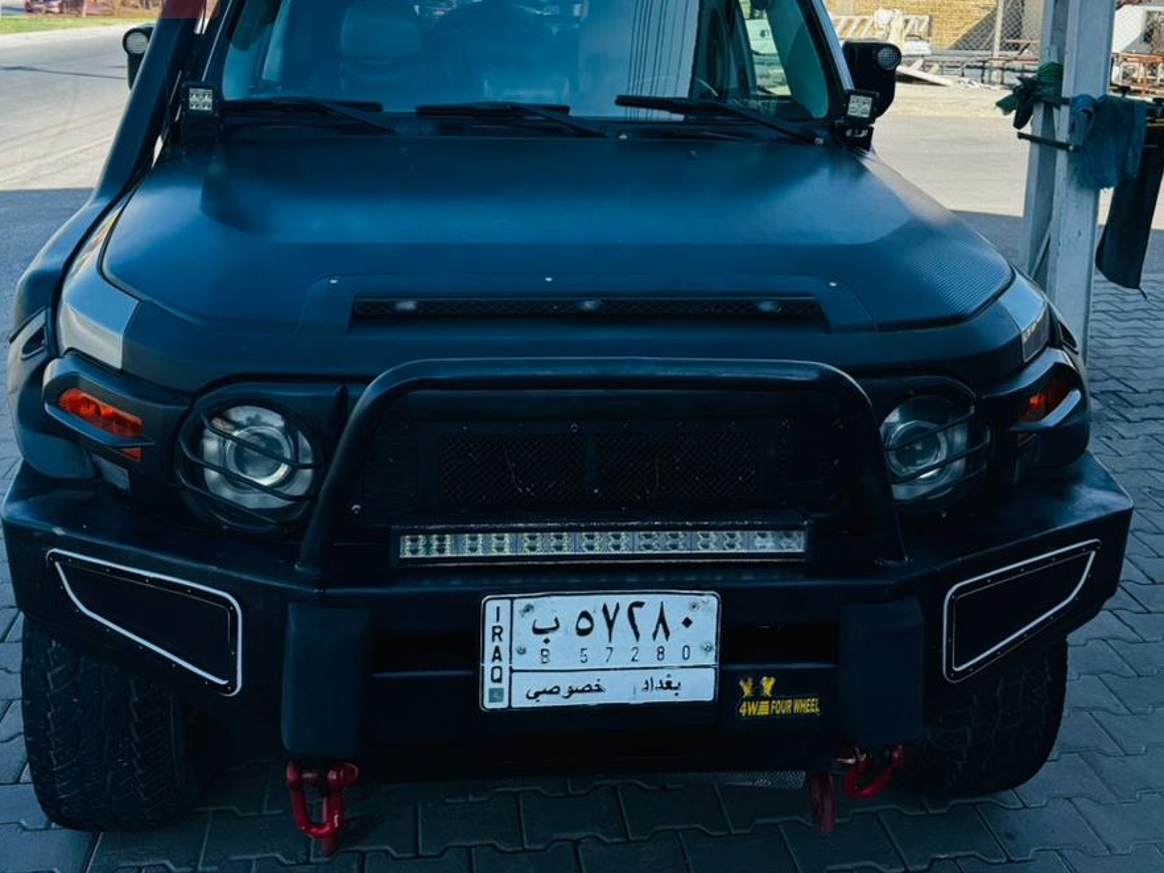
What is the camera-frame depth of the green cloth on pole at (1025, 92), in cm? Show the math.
Edge pixels: (999, 111), (1062, 67)
True size parallel to the image plane ~ 33.3 cm
Apparent size = sqrt((1062 - 999)**2 + (111 - 67)**2) = 77 px
Focal length ~ 1470 px
Distance from the camera = focal length * true size / apparent size = 1470 * 33.3 / 77 = 635.7 cm
